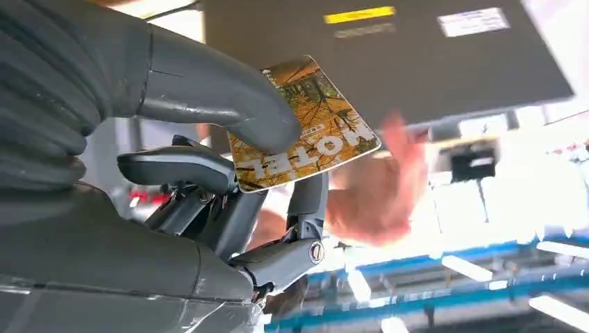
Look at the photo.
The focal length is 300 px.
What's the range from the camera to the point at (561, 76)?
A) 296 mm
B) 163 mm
A
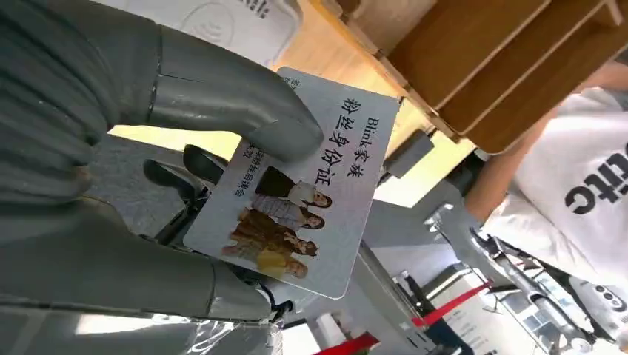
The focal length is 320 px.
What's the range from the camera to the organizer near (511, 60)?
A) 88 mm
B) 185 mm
B
